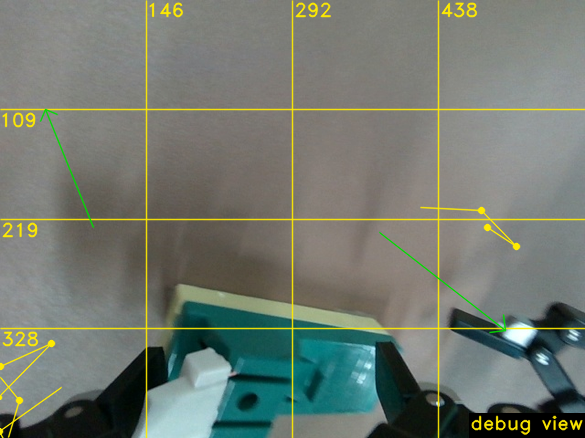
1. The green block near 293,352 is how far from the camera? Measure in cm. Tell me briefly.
About 14.5 cm from the camera.
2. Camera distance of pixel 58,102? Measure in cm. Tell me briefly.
Approximately 12.3 cm.
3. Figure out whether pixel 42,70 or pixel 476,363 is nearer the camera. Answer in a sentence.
I'd say pixel 42,70.
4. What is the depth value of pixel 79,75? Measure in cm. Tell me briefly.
Estimated at 12.3 cm.
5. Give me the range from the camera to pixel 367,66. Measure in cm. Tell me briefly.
16.2 cm from the camera.
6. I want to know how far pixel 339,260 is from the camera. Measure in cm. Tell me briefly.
19.2 cm from the camera.
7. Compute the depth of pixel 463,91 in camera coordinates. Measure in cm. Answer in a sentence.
The depth is 18.7 cm.
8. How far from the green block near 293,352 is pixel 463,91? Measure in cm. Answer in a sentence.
That's roughly 15.8 cm.
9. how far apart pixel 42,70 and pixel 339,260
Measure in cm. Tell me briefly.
Roughly 15.1 cm.
